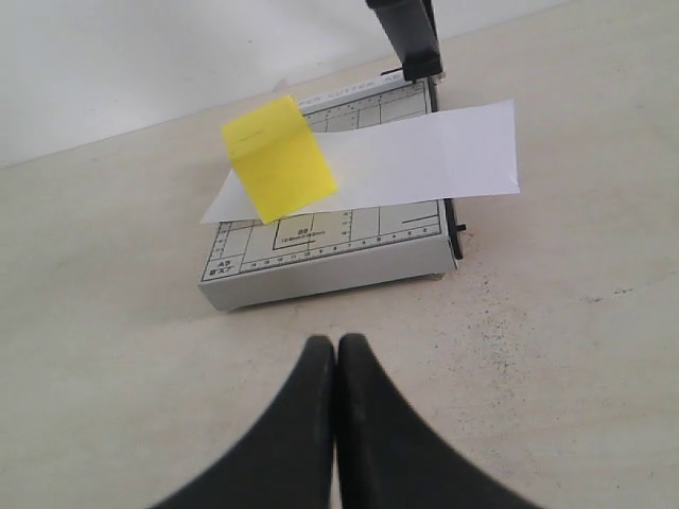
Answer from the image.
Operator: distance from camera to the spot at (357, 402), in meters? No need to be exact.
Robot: 0.09 m.
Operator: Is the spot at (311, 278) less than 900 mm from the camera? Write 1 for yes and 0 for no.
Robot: 1
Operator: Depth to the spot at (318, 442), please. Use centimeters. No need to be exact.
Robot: 8 cm.
